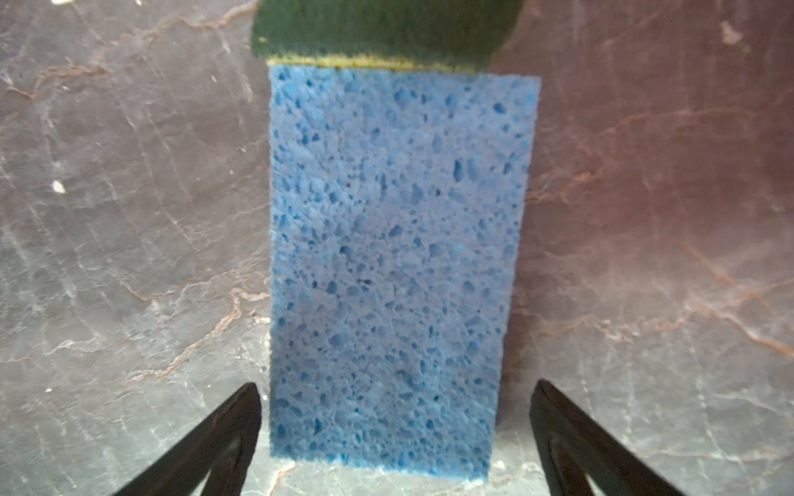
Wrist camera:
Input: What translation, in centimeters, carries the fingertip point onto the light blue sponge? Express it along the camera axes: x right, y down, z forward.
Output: [0.2, -5.1, -1.0]
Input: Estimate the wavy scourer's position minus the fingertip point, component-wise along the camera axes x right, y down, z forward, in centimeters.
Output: [0.0, -10.0, -2.5]
